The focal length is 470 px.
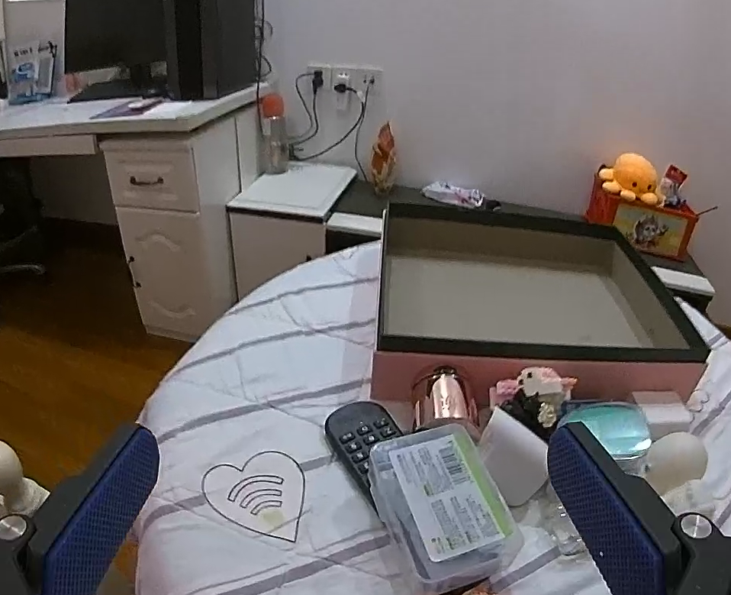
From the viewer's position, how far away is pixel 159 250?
126.3cm

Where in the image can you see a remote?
(360, 438)

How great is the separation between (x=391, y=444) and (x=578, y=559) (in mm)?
140

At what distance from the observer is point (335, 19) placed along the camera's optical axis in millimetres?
1307

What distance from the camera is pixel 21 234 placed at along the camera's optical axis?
60.73 inches

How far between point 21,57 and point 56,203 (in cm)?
77.3

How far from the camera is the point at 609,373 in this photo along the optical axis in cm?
32.4

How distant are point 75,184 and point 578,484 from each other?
92.28 inches

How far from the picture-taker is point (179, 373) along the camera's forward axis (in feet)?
1.17

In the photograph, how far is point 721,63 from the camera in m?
1.07

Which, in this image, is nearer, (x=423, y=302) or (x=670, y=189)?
(x=423, y=302)

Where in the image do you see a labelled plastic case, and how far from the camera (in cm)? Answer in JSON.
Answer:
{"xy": [442, 498], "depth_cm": 22.8}

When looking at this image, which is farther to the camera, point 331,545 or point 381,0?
point 381,0

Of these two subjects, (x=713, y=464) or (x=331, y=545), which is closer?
(x=331, y=545)

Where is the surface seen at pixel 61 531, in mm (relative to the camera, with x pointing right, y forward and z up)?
(-54, 64, -43)

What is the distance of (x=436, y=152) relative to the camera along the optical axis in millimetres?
1489

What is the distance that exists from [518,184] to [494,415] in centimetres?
136.4

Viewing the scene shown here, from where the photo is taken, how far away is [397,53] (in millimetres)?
1340

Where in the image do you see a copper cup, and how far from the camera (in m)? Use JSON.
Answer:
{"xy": [440, 394], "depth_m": 0.300}

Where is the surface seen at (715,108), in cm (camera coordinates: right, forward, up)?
(118.2, 115.9, 62.2)
